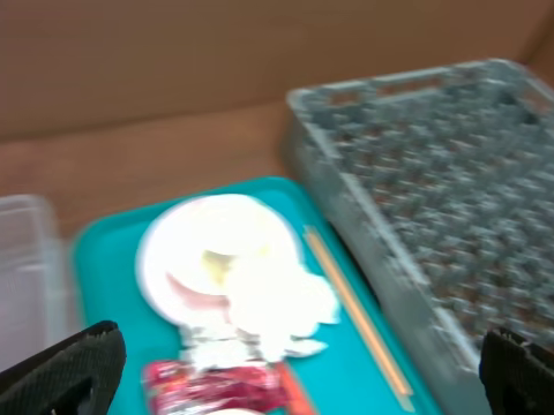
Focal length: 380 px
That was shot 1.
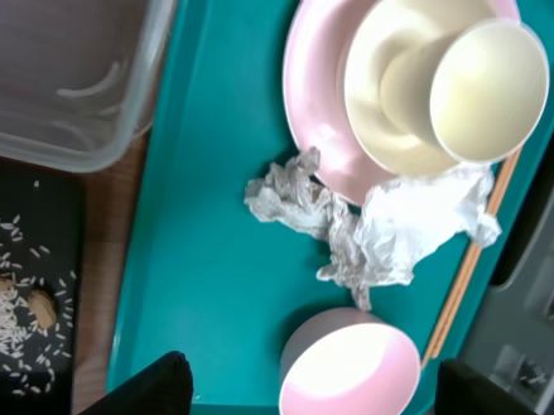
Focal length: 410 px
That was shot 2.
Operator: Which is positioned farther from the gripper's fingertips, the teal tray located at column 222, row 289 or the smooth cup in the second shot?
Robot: The teal tray.
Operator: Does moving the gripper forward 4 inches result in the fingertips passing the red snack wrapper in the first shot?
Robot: No.
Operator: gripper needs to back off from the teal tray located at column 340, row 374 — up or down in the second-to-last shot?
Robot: Up.
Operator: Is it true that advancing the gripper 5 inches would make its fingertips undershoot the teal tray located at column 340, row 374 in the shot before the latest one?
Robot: Yes.
